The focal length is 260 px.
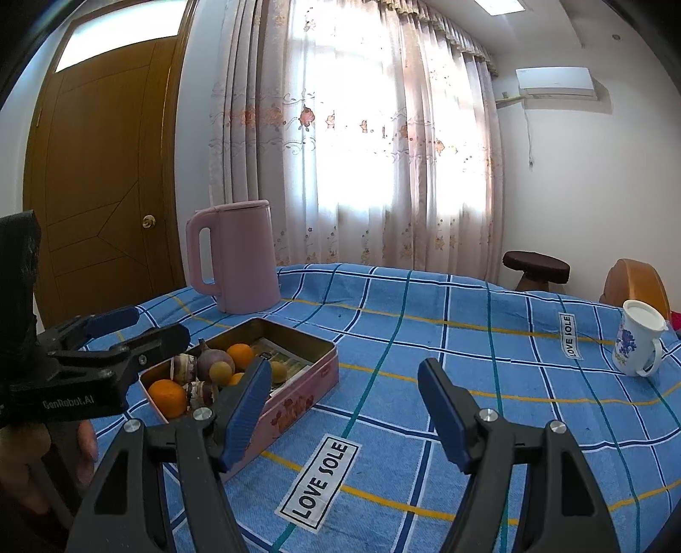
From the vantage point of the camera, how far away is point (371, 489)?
162 millimetres

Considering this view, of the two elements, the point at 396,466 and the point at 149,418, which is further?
the point at 149,418

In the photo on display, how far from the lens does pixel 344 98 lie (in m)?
1.068

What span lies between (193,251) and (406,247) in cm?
125.9

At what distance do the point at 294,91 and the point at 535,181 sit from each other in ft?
7.122

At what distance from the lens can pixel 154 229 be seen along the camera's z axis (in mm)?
878

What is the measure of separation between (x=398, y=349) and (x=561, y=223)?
2.387 meters

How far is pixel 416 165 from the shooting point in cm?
138.2

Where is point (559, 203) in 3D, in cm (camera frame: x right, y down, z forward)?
(193.4, -80.6, 163.5)

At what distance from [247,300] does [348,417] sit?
0.329 meters

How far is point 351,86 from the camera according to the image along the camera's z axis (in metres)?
1.063

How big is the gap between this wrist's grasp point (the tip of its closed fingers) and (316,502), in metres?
0.127

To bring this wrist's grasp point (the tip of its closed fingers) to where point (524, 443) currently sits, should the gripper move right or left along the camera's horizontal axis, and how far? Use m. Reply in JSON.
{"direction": "right", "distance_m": 0.059}

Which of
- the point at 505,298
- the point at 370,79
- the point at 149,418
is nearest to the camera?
the point at 149,418

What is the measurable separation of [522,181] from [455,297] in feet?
7.641

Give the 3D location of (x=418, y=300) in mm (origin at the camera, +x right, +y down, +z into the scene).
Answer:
(134, 14, 452)

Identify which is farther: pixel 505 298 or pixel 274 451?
pixel 505 298

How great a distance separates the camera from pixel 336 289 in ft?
1.711

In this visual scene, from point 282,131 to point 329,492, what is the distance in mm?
1219

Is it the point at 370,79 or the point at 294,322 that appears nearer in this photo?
the point at 294,322

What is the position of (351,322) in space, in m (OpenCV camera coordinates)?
(0.014, 0.050, 0.445)

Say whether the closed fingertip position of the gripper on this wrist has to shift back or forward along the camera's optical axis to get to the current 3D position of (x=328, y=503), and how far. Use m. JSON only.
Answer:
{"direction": "forward", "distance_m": 0.021}

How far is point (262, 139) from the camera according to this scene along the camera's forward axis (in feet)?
3.111

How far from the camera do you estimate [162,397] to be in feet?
0.685

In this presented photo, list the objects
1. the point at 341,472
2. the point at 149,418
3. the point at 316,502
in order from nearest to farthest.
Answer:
the point at 316,502
the point at 341,472
the point at 149,418

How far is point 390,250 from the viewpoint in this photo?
1.511 meters

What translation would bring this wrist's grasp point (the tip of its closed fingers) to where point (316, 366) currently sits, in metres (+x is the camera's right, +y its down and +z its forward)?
(-0.029, 0.039, 0.130)
